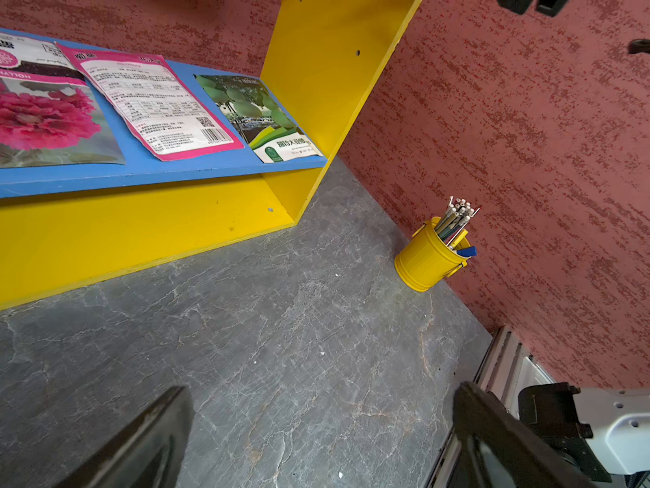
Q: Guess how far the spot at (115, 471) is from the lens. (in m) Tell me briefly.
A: Seen from the camera, the spot at (115, 471) lies at a depth of 0.062 m.
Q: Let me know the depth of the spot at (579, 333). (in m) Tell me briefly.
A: The spot at (579, 333) lies at roughly 0.554 m from the camera.
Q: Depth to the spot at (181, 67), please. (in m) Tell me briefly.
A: In this image, the depth of the spot at (181, 67) is roughly 0.372 m.
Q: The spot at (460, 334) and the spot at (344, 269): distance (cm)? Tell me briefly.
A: Measured in 3D, the distance from the spot at (460, 334) to the spot at (344, 269) is 26.8 cm.
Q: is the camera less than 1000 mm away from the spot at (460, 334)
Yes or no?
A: Yes.
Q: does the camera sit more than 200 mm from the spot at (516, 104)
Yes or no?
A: Yes.
